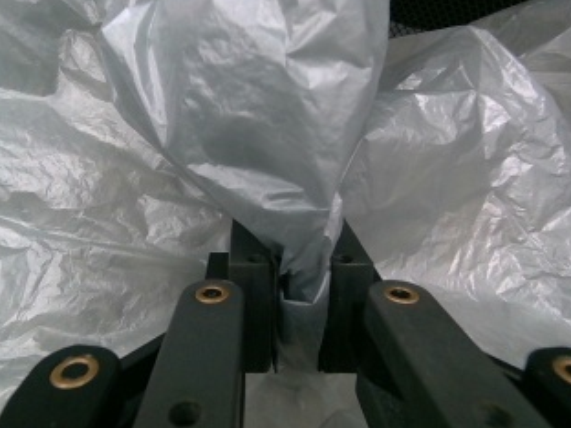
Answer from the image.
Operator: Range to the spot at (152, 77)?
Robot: 7.4 centimetres
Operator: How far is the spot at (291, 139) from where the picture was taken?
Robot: 7.4 centimetres
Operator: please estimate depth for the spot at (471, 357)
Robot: 6.1 centimetres
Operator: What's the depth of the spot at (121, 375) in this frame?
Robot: 5.8 centimetres
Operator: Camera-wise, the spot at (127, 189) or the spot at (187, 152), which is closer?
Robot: the spot at (187, 152)
